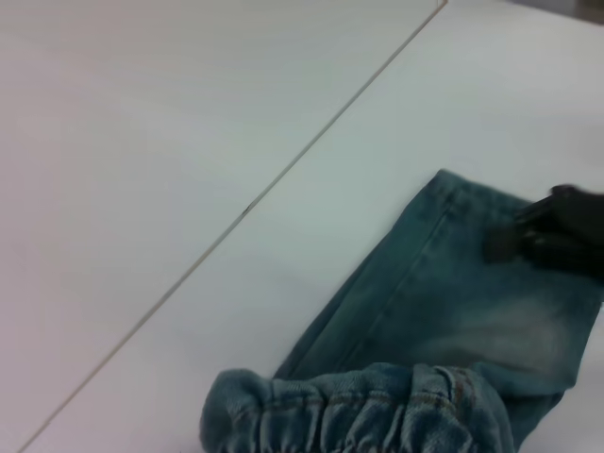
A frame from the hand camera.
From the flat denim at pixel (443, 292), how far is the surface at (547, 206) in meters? 0.104 m.
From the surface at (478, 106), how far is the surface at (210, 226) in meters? 0.313 m.
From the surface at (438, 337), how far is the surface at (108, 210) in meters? 0.318 m.
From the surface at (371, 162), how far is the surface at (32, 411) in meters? 0.362 m.
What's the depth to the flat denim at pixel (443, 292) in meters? 0.461 m.
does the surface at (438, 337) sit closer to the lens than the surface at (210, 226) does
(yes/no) Yes.
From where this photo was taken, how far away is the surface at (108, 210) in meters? 0.541 m.
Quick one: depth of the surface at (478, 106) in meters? 0.615 m.
